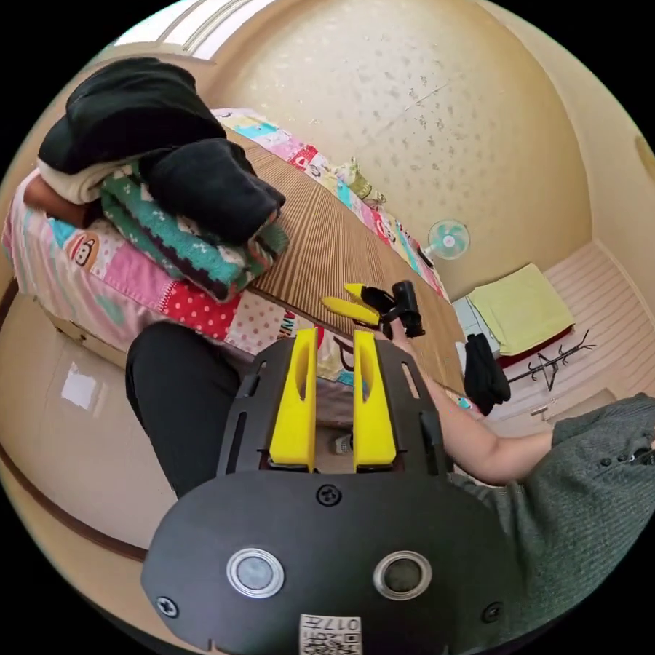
Q1. Is point (467,326) at less than 1 meter from the camera? (yes/no)
A1. no

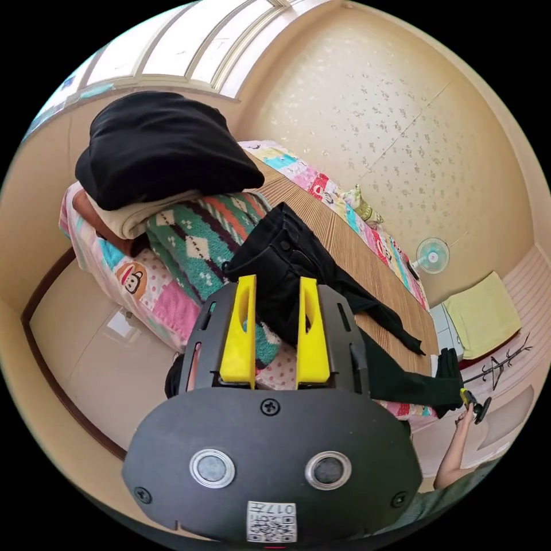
Q2. Is point (335,208) at less than 0.5 meters from the camera? (yes/no)
A2. no

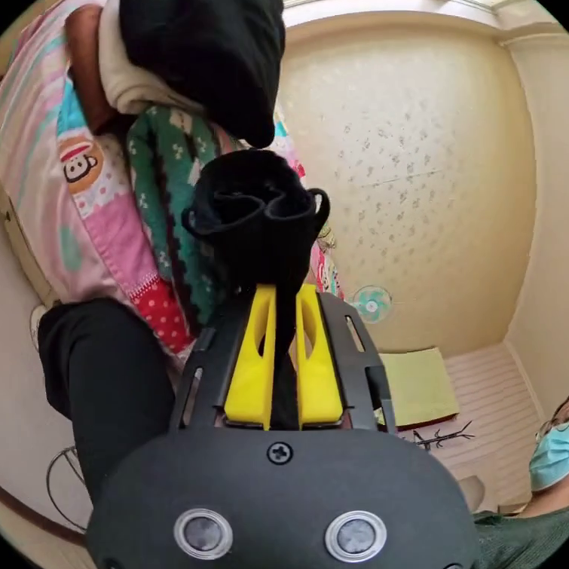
Q3. Is point (384,129) at less than 2 meters from the camera? (yes/no)
A3. yes

